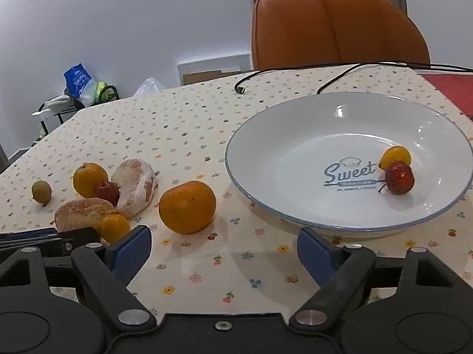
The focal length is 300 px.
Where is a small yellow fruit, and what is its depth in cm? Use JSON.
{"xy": [397, 153], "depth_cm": 21.5}
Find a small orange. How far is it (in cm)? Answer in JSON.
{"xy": [186, 208], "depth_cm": 21.2}
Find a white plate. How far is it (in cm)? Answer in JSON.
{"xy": [305, 158], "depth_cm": 27.1}
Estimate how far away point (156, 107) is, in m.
0.51
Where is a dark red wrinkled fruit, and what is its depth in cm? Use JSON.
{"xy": [400, 180], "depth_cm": 19.4}
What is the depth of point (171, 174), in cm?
30.9
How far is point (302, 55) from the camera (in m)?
0.62
